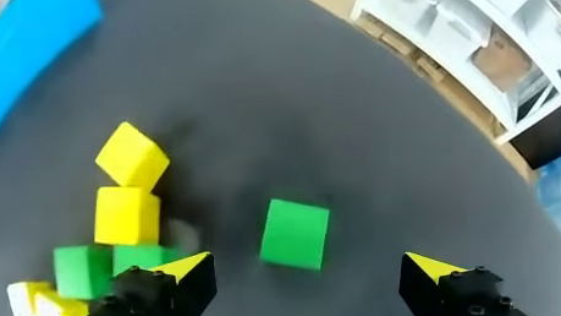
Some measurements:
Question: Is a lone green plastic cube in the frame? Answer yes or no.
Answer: Yes.

